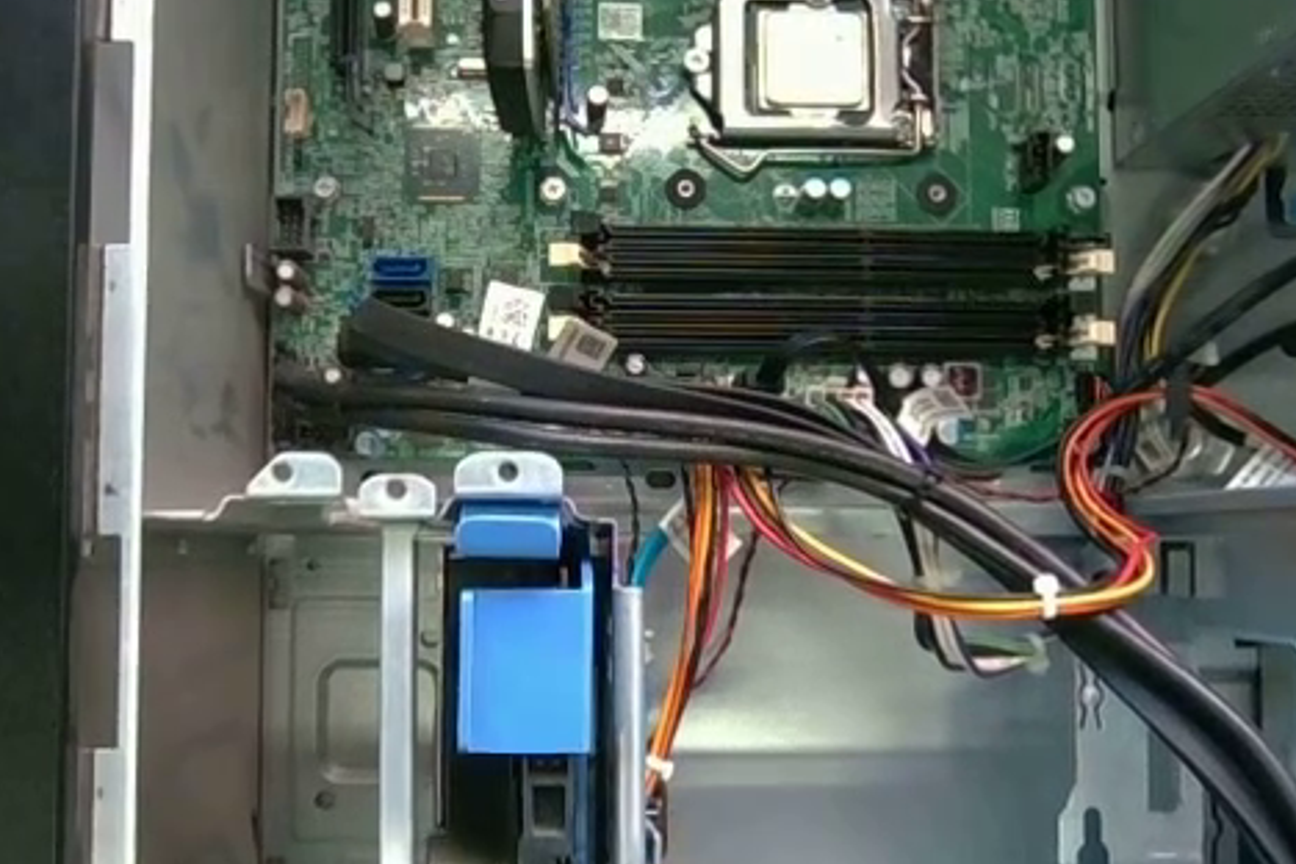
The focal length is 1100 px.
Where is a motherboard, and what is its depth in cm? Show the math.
Position in the image: (707, 101)
Edge pixels: (275, 141), (1098, 141)
Size in pixels = 1098 − 275 = 823 px
Actual size ≈ 24.6 cm
Distance from the camera = focal length × actual size ÷ size in pixels = 1100 × 24.6 ÷ 823 = 32.9 cm
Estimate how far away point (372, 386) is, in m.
0.27
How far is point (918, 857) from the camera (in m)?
0.33
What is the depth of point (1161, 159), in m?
0.33
